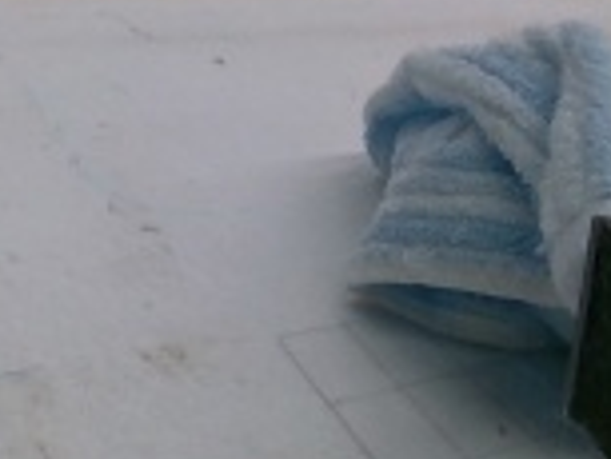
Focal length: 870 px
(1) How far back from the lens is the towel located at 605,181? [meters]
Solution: It's about 0.198 m away.
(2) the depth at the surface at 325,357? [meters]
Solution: 0.211 m or so.
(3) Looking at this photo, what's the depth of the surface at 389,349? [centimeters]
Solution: Roughly 21.8 cm.
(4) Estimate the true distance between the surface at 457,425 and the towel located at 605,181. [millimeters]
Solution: Around 62 mm.
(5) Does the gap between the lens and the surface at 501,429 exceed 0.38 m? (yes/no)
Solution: No
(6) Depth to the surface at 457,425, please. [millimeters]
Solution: About 200 mm from the camera.
